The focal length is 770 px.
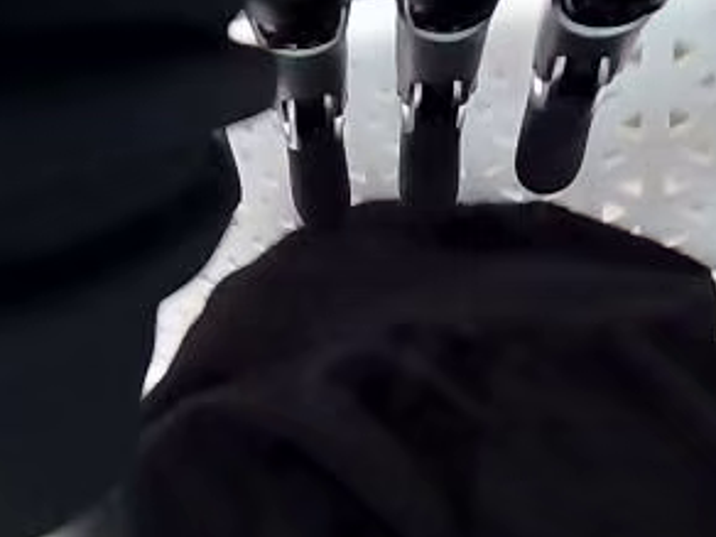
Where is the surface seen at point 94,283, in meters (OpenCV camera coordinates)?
(-0.020, 0.001, 0.059)

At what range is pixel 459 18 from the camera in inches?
5.63

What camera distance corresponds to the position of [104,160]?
5.6cm

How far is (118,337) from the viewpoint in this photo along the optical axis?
63 millimetres

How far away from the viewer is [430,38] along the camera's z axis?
0.488 ft

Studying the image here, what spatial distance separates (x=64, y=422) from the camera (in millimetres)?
64

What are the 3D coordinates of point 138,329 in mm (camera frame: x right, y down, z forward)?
(-19, 5, 64)

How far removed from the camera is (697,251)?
0.837ft

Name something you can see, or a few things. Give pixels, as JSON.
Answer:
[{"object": "black cloth", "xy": [533, 533]}]

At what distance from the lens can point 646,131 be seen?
23.0cm

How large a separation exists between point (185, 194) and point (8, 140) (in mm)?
18

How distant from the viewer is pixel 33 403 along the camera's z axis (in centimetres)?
6.0
